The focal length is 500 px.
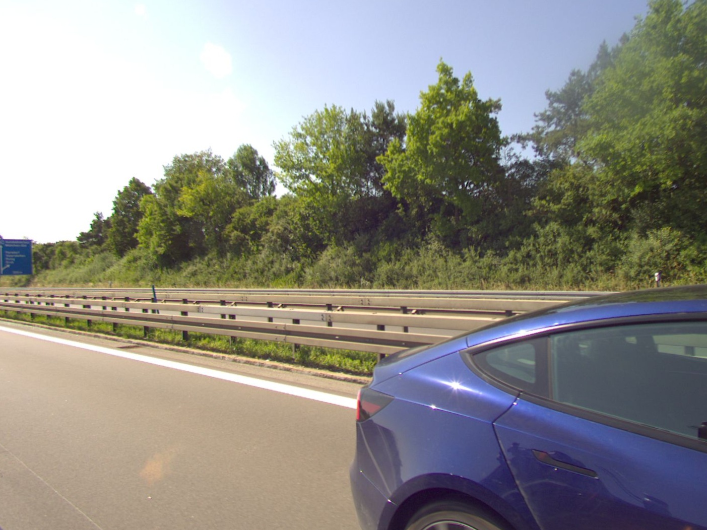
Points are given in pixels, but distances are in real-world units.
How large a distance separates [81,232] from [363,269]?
201 ft

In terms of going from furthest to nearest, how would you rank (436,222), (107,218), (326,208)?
1. (107,218)
2. (326,208)
3. (436,222)

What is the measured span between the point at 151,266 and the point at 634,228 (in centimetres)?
4931

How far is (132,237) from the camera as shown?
59.8 metres

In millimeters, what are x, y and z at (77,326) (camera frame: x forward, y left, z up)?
(15880, 8407, -1830)

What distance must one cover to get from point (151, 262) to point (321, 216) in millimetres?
30678

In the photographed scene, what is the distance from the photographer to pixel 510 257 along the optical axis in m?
25.4

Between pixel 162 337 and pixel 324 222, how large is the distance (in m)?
26.3

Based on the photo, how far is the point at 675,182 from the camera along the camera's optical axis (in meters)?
24.1

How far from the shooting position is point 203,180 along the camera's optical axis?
48.2 metres

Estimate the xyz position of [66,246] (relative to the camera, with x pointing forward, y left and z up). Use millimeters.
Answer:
(81722, 44872, 2775)

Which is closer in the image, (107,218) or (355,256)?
(355,256)

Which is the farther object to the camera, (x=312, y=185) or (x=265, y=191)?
(x=265, y=191)

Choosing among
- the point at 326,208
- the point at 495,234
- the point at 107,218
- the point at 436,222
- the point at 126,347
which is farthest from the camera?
the point at 107,218

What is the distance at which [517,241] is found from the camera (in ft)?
84.8

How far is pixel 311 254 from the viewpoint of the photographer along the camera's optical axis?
39.1 metres

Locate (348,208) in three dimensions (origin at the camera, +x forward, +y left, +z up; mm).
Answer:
(37960, 298, 4154)

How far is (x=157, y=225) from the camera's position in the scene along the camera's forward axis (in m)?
60.7

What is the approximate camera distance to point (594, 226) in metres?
22.8

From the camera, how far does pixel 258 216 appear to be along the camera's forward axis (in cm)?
4509

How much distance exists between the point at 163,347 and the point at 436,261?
20.5 m

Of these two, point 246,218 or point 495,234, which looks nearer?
point 495,234

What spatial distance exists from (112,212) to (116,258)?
21.7 feet
